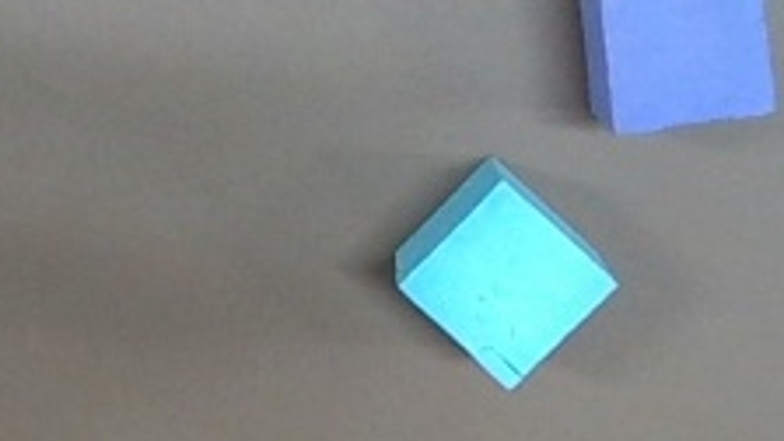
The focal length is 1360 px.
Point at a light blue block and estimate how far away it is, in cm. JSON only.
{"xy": [498, 267], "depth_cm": 51.7}
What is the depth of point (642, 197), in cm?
56.4
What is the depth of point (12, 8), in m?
0.567
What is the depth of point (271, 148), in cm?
57.1
